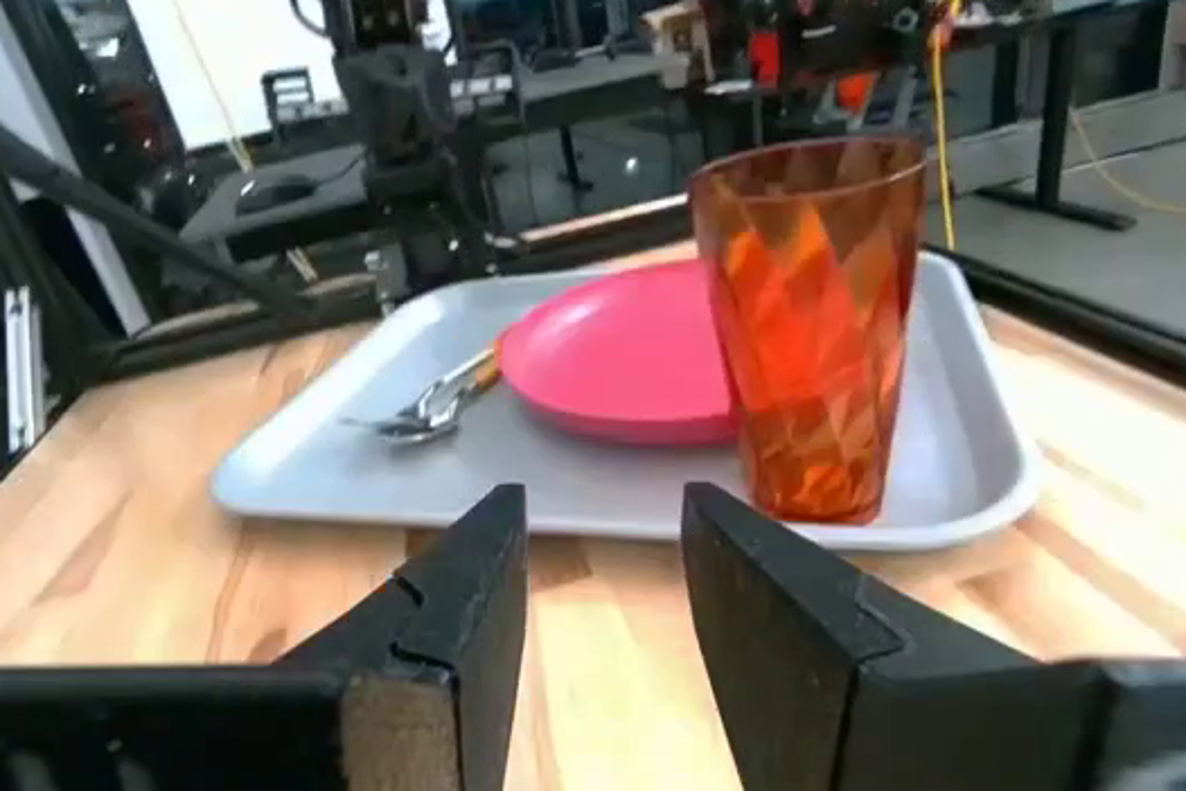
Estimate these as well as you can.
### Taking the cup at x=803, y=206 as the starting point, is the tray at x=312, y=472 up or down in the frame?
(A) down
(B) up
A

### Look at the cup at x=803, y=206: is the tray at x=312, y=472 to its left or its right in the photo?
(A) right
(B) left
B

### If the cup at x=803, y=206 stays put, does the tray at x=312, y=472 need a nudge closer to the camera or farther from the camera to meet it?
(A) closer
(B) farther
A

### Is the cup at x=803, y=206 narrow enough to fit between fingers that open to 5 centimeters?
(A) No
(B) Yes
A

